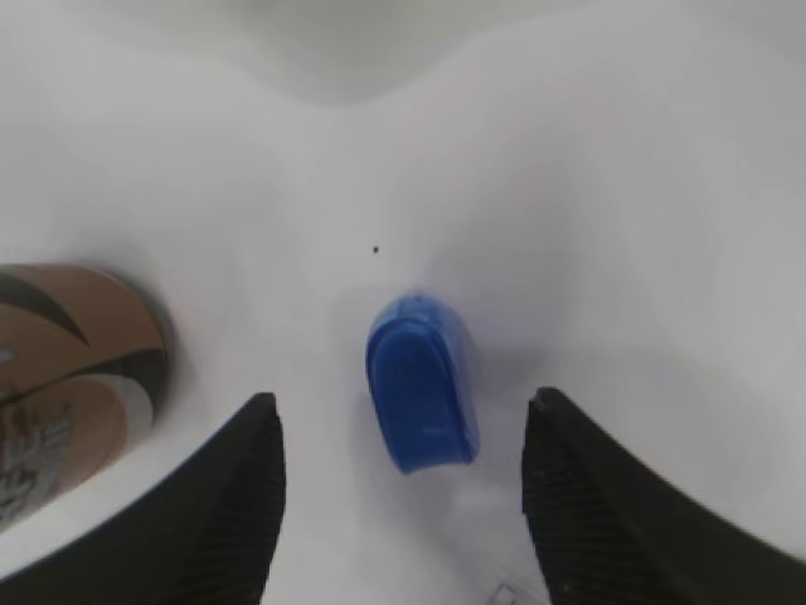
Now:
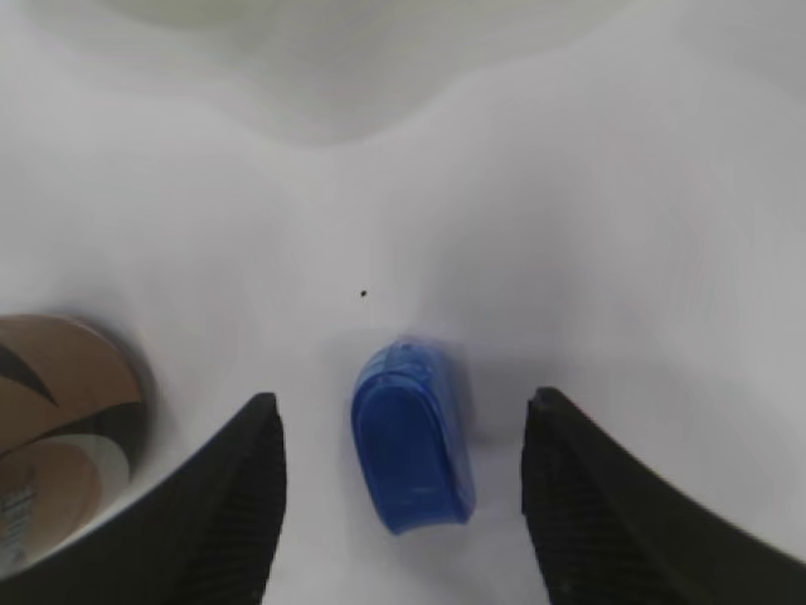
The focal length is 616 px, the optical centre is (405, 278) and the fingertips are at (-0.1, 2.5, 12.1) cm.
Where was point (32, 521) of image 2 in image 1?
[67, 452]
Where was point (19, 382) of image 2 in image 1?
[54, 322]
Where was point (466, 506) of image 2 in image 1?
[472, 447]
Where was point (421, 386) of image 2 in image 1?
[433, 333]
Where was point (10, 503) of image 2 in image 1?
[49, 432]
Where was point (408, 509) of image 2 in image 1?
[418, 449]
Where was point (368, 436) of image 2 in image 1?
[382, 378]
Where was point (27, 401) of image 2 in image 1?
[61, 340]
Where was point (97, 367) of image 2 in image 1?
[122, 313]
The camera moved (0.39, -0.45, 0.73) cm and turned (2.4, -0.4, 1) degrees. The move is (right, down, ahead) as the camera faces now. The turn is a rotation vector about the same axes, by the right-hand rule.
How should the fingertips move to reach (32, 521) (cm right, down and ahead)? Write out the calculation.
In image 1: (67, 452)
Lens distortion: small
With the camera's turn undone = (67, 452) rotated by (-2.4, 0.4, -1) degrees = (72, 485)
Parallax in x = 72 - 32 = 40 px
Pixels from centre = 72 - 405 = -333 px
Depth = (focal length · move right - pixels from centre · move ahead) / parallax = (616 · 0.39 - (-333) · 0.73) / 40 = (240.24 - (-243.09)) / 40 = 483.33 / 40 = 12.1 cm
Right of the camera = (x - centre x) · depth / focal length = (32 - 405) · 12.1 / 616 = -7.3 cm
Down from the camera = (y - centre y) · depth / focal length = (521 - 278) · 12.1 / 616 = 4.8 cm
Offset = (right, down, depth) - fingertips = (-7.3, 4.8, 12.1) - (-0.1, 2.5, 12.1) = (-7.2, 2.3, 0.0) cm
Is that point where the fingertips would close? no
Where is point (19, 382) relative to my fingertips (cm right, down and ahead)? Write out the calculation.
In image 1: (54, 322)
Lens distortion: small
With the camera's turn undone = (54, 322) rotated by (-2.4, 0.4, -1) degrees = (59, 354)
Parallax in x = 59 - 19 = 40 px
Pixels from centre = 59 - 405 = -346 px
Depth = (focal length · move right - pixels from centre · move ahead) / parallax = (616 · 0.39 - (-346) · 0.73) / 40 = (240.24 - (-252.58)) / 40 = 492.82 / 40 = 12.3 cm
Right of the camera = (x - centre x) · depth / focal length = (19 - 405) · 12.3 / 616 = -7.7 cm
Down from the camera = (y - centre y) · depth / focal length = (382 - 278) · 12.3 / 616 = 2.1 cm
Offset = (right, down, depth) - fingertips = (-7.7, 2.1, 12.3) - (-0.1, 2.5, 12.1) = (-7.6, -0.4, 0.2) cm
Is that point where the fingertips would close? no
